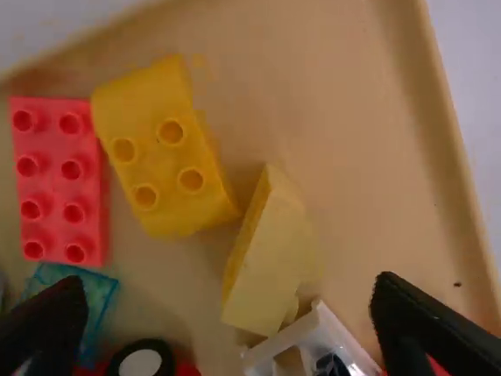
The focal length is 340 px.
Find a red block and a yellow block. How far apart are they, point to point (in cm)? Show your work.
Red block: at (52, 185), depth ≈ 12.5 cm
Yellow block: at (151, 163), depth ≈ 11.3 cm
Offset in the image plane ≈ 3.9 cm
Depth offset = 12.5 − 11.3 = 1.2 cm
Straight-line distance = √(offset in the image plane² + depth offset²) = √(3.9² + 1.2²) = 4.1 cm
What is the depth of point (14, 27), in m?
0.127
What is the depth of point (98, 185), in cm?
12.2
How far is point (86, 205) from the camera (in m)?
0.125
